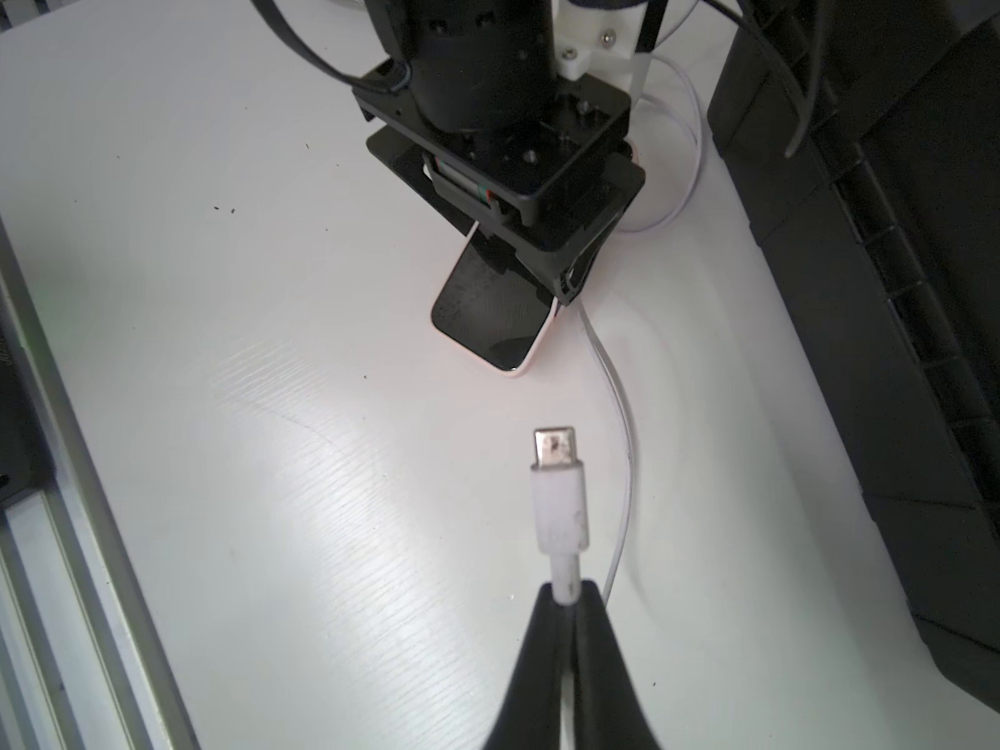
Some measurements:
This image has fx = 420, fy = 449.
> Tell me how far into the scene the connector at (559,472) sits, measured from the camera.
about 7.8 centimeters
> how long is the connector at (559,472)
about 3.3 centimeters
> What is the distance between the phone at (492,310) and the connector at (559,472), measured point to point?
about 20.4 centimeters
